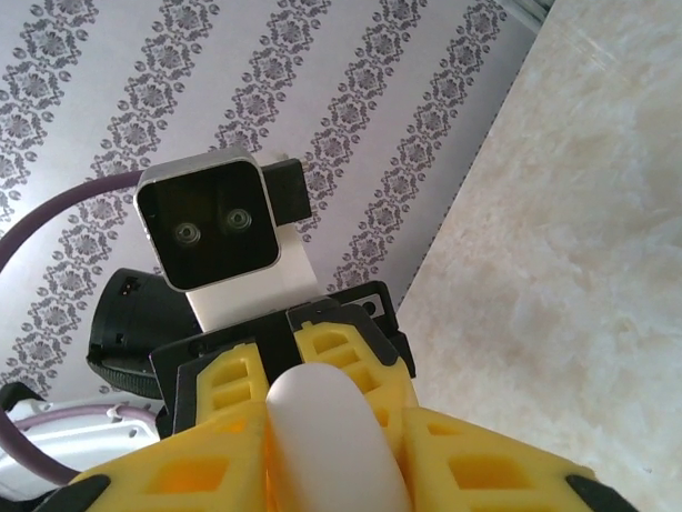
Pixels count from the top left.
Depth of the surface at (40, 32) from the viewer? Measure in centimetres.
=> About 57.9 cm.
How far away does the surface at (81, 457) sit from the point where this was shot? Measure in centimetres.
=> About 31.0 cm.
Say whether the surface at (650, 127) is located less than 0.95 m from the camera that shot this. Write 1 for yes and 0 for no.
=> 1
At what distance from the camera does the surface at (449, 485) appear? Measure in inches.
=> About 2.4 in.
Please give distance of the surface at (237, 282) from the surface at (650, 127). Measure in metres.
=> About 0.445 m.
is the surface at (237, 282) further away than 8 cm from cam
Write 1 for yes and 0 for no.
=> 1
